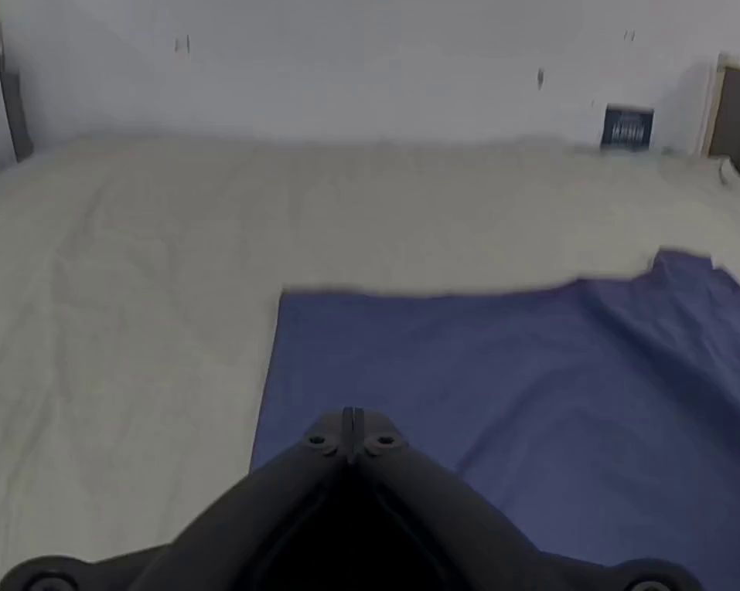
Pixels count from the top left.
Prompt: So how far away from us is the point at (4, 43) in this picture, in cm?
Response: 91.1 cm

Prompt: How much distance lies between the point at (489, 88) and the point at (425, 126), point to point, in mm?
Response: 206 mm

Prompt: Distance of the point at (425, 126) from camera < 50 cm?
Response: no

